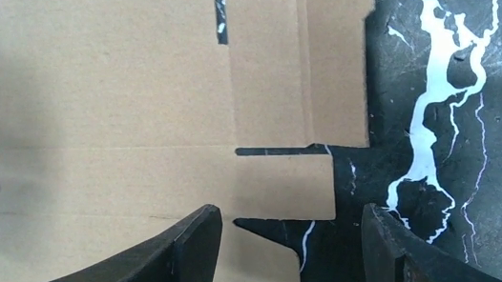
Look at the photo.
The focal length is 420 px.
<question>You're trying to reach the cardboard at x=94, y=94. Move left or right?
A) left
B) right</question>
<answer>A)</answer>
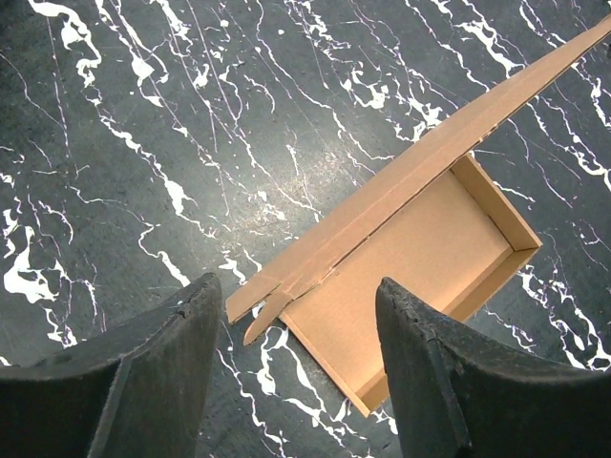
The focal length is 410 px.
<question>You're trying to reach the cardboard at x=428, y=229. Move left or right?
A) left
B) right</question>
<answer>B)</answer>
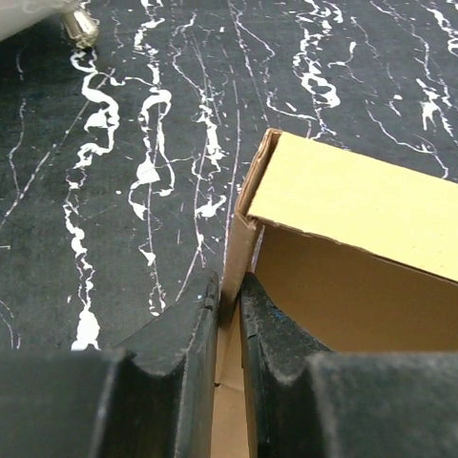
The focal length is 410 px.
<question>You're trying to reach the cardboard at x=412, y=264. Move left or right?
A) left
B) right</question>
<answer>B)</answer>
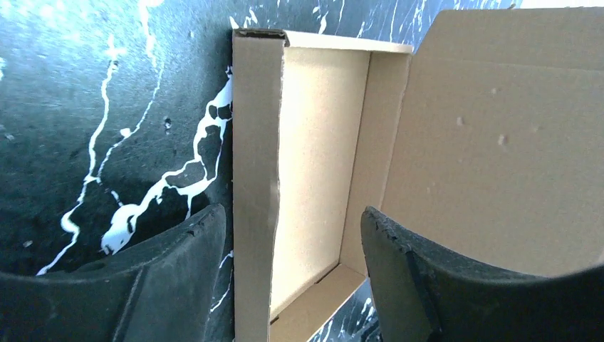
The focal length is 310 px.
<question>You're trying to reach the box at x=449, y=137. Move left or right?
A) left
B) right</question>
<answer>B)</answer>
